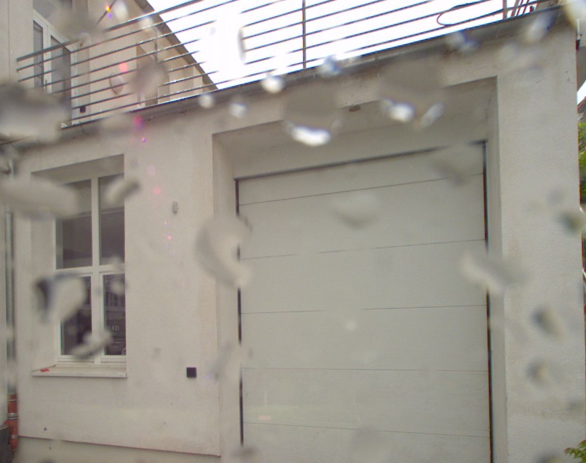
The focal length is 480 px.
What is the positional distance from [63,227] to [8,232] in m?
0.78

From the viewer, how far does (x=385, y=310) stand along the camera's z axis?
5108mm

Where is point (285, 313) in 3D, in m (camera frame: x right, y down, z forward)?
(-0.08, 0.88, 5.30)

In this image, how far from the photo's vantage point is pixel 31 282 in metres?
5.33

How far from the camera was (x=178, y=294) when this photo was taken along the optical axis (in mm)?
4837

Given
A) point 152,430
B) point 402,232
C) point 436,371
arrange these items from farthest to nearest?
point 402,232, point 436,371, point 152,430

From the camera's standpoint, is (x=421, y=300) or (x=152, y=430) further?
(x=421, y=300)

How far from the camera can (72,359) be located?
543cm

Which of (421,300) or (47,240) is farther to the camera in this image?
(47,240)

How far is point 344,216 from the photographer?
5388 mm

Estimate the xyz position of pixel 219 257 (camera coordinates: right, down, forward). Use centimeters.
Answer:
(-77, 25, 502)

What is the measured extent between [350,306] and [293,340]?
684mm

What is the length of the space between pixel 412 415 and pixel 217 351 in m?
2.04

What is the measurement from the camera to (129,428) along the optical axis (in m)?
4.67

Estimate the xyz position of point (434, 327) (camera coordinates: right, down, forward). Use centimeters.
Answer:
(135, 95, 499)

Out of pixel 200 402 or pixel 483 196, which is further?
pixel 483 196

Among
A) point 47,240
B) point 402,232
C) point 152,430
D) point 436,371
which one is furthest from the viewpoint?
point 47,240

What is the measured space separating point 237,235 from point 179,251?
34.1 inches

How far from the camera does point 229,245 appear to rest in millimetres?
5404

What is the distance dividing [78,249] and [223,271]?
315 centimetres

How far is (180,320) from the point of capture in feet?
15.8

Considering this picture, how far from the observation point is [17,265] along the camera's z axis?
5381 mm

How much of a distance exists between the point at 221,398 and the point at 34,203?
10.9 feet
